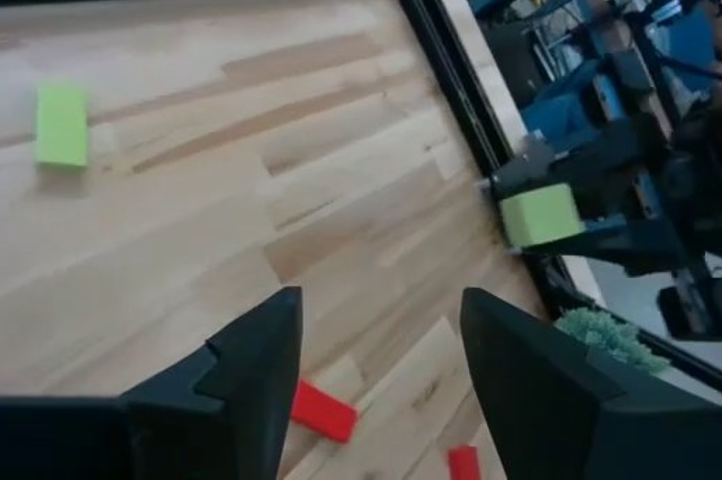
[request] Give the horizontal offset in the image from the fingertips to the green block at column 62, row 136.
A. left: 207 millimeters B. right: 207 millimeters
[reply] A
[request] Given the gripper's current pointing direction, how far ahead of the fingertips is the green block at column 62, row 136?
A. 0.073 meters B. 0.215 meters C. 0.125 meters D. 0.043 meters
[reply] B
